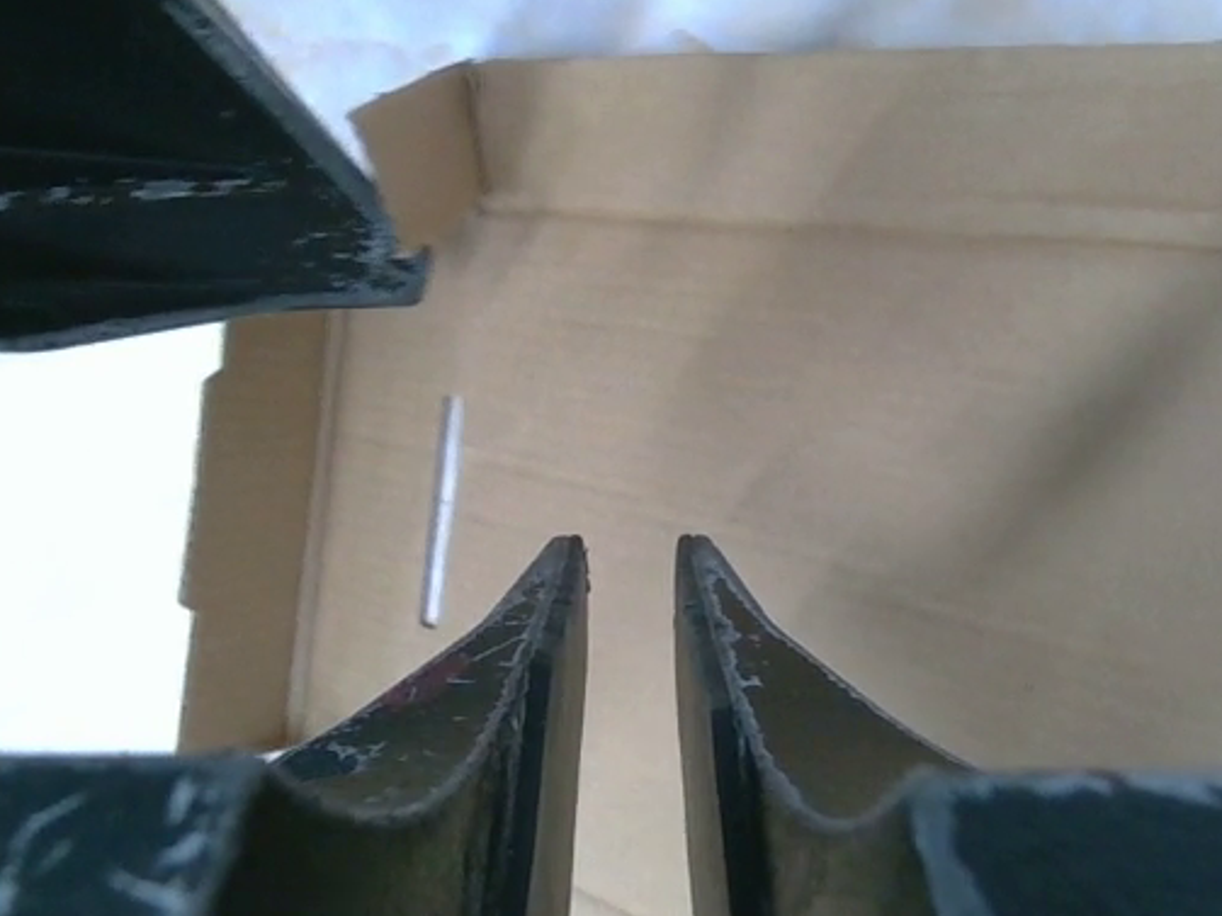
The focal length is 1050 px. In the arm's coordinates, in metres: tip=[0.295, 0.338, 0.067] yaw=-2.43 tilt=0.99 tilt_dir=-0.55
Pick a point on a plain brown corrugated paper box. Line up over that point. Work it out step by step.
Plain brown corrugated paper box: pixel (1133, 363)
Spot straight below the gripper: (749, 536)
Error right in the picture ~ 0.065 m
Error up in the picture ~ 0.030 m
Picture right, in the arm's axes = (cos(yaw), sin(yaw)) = (cos(-2.43), sin(-2.43)) = (-0.757, -0.653)
Picture up, in the arm's axes = (-sin(yaw), cos(yaw)) = (0.653, -0.757)
Move = error right * picture right + error up * picture up = 0.065 * (-0.757, -0.653) + 0.030 * (0.653, -0.757) = (-0.030, -0.065) m
Goal = tip + move = (0.295, 0.338) + (-0.030, -0.065) = (0.265, 0.273) m
Distance to move = sqrt((-0.030)**2 + (-0.065)**2) = 0.072 m
Lined up to begin with (within 0.02 m)? 0.072 >= 0.02, so no
